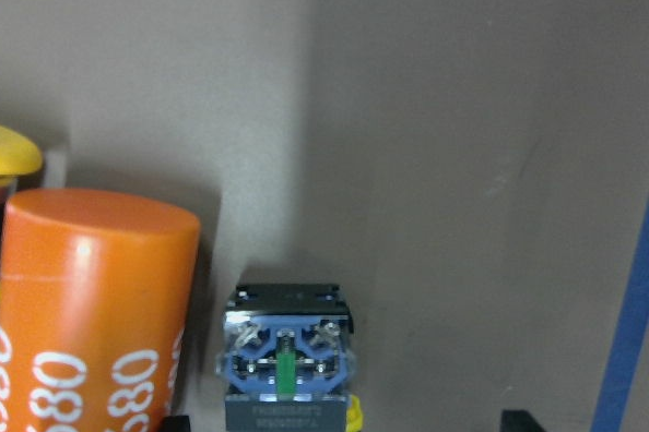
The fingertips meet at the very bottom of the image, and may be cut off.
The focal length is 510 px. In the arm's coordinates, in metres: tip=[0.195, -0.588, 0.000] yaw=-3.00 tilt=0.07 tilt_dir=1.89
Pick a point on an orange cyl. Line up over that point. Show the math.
Orange cyl: pixel (96, 262)
Where the gripper would land: (341, 424)
Gap right in the image ≈ -0.057 m
Gap up in the image ≈ 0.062 m
Image right, in the arm's axes = (cos(yaw), sin(yaw)) = (cos(-3.00), sin(-3.00)) = (-0.990, -0.141)
Image up, in the arm's axes = (-sin(yaw), cos(yaw)) = (0.141, -0.990)
Move = gap right × image right + gap up × image up = -0.057 × (-0.990, -0.141) + 0.062 × (0.141, -0.990) = (0.065, -0.053) m
Target = tip + move = (0.195, -0.588) + (0.065, -0.053) = (0.260, -0.641) m
Distance to move = √(0.065² + (-0.053)²) = 0.084 m
Lined up already (within 0.02 m)? 0.084 ≥ 0.02, so no
